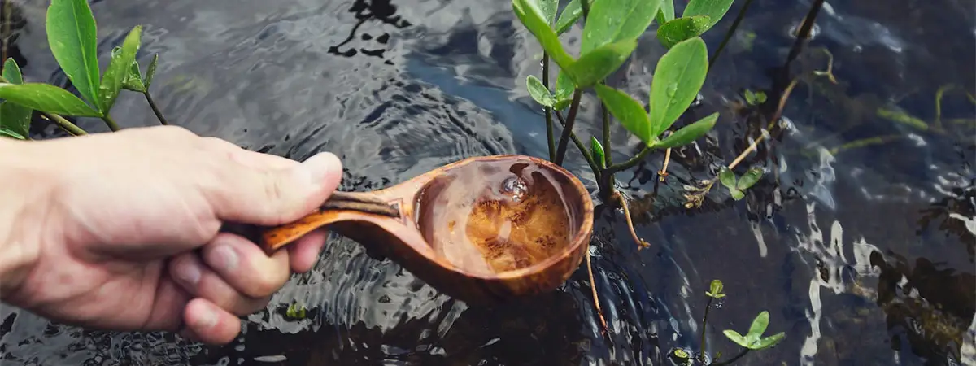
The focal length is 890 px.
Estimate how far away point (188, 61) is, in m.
0.60
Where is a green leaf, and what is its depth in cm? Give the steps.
Location: (677, 82)
Opposite edges: (654, 133), (698, 37)
Apparent span = √((698 − 654)² + (133 − 37)²) = 106 px
Real span ≈ 4.6 cm
Distance from the camera = focal length × real span ÷ apparent span = 890 × 4.6 ÷ 106 = 38.6 cm
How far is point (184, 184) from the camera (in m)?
0.40
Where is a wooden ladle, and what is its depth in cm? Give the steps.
Location: (468, 225)
Opposite edges: (263, 228), (591, 225)
Apparent span = √((591 − 263)² + (228 − 225)²) = 328 px
Real span ≈ 16.6 cm
Distance from the camera = focal length × real span ÷ apparent span = 890 × 16.6 ÷ 328 = 45.0 cm
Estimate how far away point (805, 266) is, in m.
0.49
